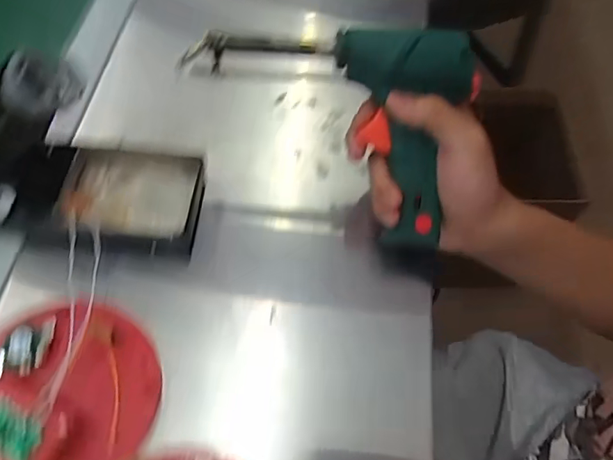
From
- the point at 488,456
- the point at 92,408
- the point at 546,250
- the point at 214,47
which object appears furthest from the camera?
the point at 488,456

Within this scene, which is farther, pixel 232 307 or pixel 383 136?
pixel 232 307

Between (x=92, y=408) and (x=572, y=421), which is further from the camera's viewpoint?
(x=572, y=421)

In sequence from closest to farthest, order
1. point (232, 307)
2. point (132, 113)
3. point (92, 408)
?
point (92, 408), point (132, 113), point (232, 307)

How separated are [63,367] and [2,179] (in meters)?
0.165

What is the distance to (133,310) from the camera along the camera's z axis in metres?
0.518

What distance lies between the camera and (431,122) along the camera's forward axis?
317mm

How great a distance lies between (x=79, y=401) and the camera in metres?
0.296

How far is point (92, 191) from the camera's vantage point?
1.238 feet

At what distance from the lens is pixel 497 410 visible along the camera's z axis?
16.35 inches

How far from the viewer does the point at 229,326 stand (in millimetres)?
551

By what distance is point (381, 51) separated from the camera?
324 millimetres

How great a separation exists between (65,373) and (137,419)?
5.1cm

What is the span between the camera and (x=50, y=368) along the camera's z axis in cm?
31.1

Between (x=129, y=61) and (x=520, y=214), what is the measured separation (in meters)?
0.354

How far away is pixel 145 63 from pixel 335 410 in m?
0.431

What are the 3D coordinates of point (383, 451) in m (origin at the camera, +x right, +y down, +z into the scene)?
(0.093, 0.270, 0.600)

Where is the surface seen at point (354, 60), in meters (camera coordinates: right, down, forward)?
(0.032, -0.113, 0.332)

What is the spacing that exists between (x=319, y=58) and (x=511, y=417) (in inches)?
12.66

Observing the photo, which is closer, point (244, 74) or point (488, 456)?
point (244, 74)

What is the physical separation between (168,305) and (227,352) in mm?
87

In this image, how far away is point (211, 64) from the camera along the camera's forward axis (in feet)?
1.118

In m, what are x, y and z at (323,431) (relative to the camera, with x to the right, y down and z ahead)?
(0.021, 0.241, 0.591)
